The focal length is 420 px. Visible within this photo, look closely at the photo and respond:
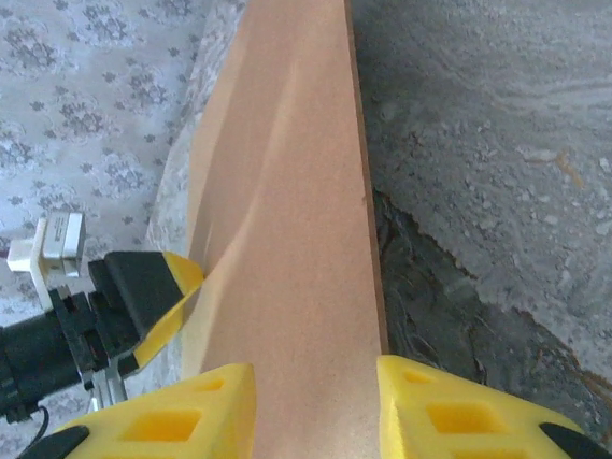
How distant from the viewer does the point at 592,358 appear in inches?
4.75

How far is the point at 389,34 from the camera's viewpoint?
21.8cm

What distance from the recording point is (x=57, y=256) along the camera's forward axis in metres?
0.295

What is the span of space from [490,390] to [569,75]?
11.9cm

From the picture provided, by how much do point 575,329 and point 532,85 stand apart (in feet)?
0.282

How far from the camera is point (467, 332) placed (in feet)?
0.505

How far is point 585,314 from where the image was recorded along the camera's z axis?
12.4 centimetres

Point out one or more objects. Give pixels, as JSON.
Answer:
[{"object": "board", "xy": [284, 178]}]

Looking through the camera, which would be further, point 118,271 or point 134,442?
point 118,271

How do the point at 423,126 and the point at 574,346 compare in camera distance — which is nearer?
the point at 574,346

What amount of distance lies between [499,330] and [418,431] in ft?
0.315

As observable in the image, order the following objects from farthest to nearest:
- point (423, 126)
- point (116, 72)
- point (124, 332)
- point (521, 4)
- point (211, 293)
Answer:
1. point (116, 72)
2. point (211, 293)
3. point (124, 332)
4. point (423, 126)
5. point (521, 4)

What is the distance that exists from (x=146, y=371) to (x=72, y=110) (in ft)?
1.043

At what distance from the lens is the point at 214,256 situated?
11.93 inches

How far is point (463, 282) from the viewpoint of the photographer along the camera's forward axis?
0.521 feet

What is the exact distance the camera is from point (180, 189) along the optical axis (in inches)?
17.61

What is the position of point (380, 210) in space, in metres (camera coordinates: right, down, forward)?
(0.036, -0.009, 0.202)

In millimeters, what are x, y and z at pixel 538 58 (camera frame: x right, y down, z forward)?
(85, -62, 150)
